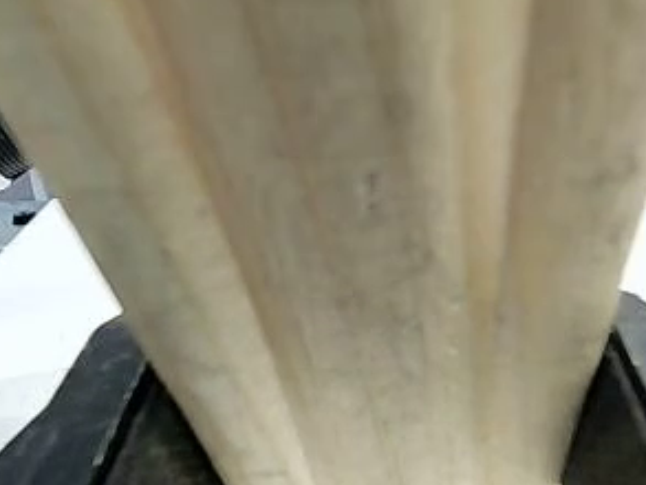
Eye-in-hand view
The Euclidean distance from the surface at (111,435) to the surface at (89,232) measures 2.0 centimetres.
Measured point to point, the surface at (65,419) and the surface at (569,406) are 5.0 centimetres apart.
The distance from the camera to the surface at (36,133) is 5.1 centimetres.
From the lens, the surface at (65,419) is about 6.6 centimetres away.
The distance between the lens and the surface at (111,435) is 6.3 centimetres.
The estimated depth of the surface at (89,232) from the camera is 5.6 centimetres.
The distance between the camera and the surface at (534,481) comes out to 7.8 centimetres.
